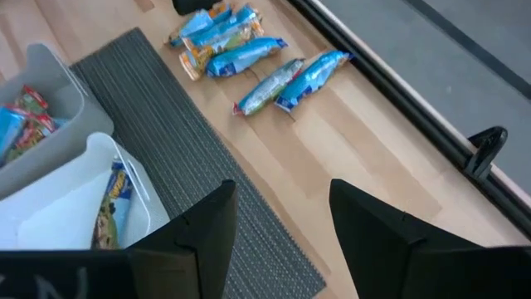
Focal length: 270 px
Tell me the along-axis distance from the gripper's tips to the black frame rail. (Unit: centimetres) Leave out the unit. 21.1
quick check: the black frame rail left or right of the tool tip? right
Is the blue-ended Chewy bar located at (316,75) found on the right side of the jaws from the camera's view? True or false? True
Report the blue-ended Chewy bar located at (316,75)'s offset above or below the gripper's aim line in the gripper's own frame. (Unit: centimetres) up: 1.7
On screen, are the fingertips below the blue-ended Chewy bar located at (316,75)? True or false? True
